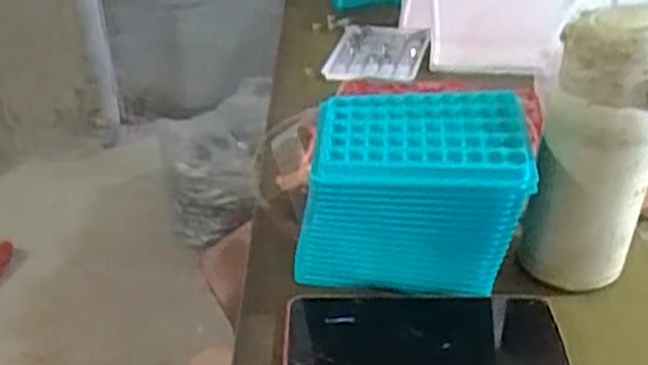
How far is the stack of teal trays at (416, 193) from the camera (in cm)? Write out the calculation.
Edge pixels: (307, 191), (536, 191)
Actual span ≈ 14.9 cm
Apparent span = 536 - 307 = 229 px
Focal length ≈ 770 px
Distance = focal length × actual span / apparent span = 770 × 14.9 / 229 = 50.1 cm
